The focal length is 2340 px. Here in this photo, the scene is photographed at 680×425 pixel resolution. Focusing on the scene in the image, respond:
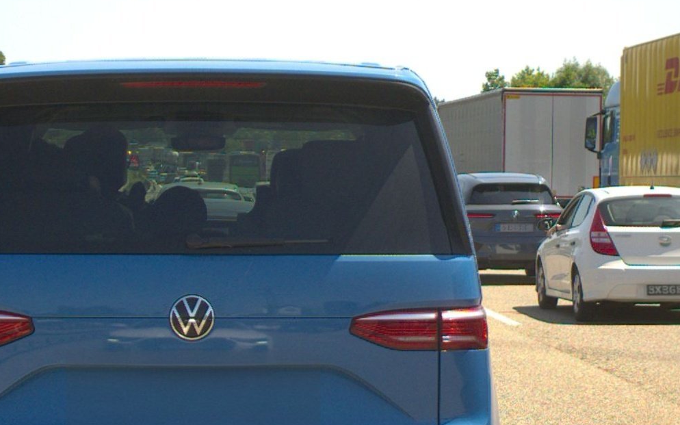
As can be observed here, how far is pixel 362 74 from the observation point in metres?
7.31

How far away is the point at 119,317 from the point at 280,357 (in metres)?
0.48

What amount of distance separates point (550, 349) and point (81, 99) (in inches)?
575

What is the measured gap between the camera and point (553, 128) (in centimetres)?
6007

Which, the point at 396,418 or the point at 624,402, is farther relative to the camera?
the point at 624,402

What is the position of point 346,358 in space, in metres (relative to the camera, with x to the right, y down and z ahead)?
(0.02, 0.42, 6.78)

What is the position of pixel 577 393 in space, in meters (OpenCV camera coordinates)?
(1.68, 1.28, 16.74)

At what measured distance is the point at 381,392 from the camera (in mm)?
6816

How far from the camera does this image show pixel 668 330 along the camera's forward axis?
24.2 metres

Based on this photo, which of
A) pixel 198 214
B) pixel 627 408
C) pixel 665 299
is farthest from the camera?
pixel 665 299

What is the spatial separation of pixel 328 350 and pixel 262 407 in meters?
0.27

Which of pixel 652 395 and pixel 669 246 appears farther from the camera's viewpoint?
pixel 669 246

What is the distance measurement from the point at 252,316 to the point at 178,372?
0.27m

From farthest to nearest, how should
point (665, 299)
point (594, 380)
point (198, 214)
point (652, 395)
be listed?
point (665, 299)
point (594, 380)
point (652, 395)
point (198, 214)

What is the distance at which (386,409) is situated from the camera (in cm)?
687

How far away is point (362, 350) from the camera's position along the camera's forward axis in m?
6.79

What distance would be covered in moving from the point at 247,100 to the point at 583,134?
53645 millimetres

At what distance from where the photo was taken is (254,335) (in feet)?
22.2

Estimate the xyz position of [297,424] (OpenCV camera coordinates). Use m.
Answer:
(-0.12, 0.61, 6.81)

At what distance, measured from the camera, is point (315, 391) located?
22.4ft

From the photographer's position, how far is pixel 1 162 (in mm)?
6868

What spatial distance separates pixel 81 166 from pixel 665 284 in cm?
1827

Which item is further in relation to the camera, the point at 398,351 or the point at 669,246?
the point at 669,246
